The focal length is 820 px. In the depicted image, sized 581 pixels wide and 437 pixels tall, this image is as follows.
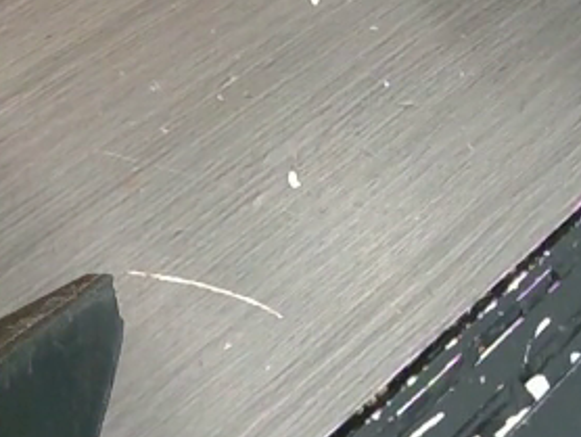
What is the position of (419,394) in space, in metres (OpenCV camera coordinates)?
(0.069, 0.094, 0.436)

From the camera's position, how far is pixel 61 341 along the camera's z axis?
0.122 meters

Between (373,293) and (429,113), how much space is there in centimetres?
10.9

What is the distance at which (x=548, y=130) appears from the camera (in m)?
0.483

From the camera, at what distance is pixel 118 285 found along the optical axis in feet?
1.328

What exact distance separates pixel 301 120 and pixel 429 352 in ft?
0.470

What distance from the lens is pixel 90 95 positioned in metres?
0.416

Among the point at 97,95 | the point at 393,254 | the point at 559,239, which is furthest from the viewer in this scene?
the point at 559,239

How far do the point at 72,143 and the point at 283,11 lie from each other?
13.4 cm

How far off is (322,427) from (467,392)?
84 millimetres

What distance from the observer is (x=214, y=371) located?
1.345ft

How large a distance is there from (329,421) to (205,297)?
0.089 metres

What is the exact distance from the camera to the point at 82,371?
0.434ft

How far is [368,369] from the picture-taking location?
1.411 ft

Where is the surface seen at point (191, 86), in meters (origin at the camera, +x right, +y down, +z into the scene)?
(-0.050, -0.068, 0.430)

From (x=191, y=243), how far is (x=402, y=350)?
0.125 metres

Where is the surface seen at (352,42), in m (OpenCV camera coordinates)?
(0.035, -0.099, 0.459)

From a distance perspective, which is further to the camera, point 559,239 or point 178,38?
point 559,239

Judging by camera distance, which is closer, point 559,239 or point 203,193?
point 203,193

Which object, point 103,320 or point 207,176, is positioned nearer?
point 103,320

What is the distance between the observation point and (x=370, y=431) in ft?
1.393

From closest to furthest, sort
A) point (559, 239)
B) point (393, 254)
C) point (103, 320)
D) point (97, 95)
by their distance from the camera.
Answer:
point (103, 320), point (97, 95), point (393, 254), point (559, 239)

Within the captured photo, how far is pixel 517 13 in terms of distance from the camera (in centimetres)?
49.2
